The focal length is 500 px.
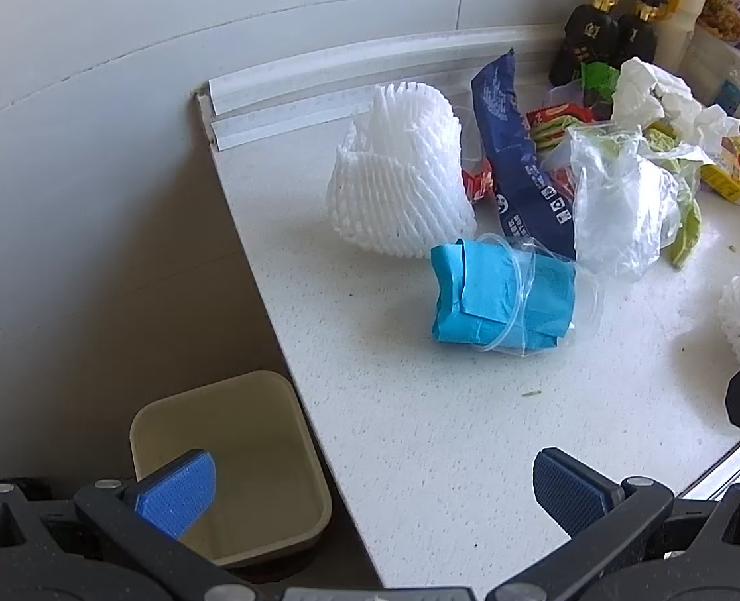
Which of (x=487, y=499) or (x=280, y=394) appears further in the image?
(x=280, y=394)

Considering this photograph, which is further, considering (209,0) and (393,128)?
(209,0)

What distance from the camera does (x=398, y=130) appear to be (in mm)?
263

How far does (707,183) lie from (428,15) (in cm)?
32.6

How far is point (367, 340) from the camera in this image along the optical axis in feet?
1.069

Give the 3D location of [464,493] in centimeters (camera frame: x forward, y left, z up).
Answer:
(27.1, -5.6, -11.3)

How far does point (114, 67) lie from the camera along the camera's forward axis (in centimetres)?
34.1

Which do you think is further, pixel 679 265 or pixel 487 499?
pixel 679 265

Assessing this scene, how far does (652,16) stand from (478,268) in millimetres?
395

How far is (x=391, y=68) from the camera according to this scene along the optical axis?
44.0cm

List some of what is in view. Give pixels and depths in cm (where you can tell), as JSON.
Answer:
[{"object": "white foam fruit net", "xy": [401, 173]}, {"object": "dark blue wrapper", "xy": [516, 152], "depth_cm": 35.8}, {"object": "white counter", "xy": [444, 432], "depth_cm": 29.2}, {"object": "clear plastic bag", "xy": [620, 207]}, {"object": "beige bin", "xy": [239, 470], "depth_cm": 71.6}]

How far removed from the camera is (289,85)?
0.416 meters

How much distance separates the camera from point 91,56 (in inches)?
12.75

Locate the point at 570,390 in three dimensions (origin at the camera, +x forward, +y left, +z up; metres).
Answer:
(0.305, -0.134, -0.059)

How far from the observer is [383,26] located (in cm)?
41.5

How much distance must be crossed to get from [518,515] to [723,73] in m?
0.522

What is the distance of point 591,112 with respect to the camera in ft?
1.356

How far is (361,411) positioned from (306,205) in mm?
178
